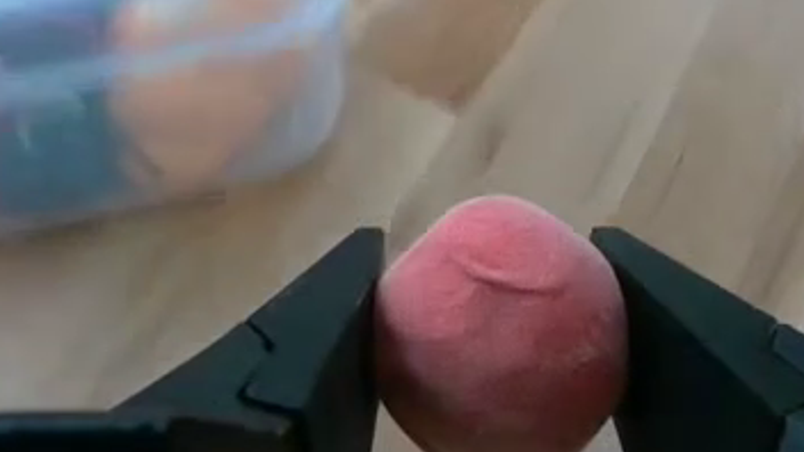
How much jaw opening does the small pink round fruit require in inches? 1.2
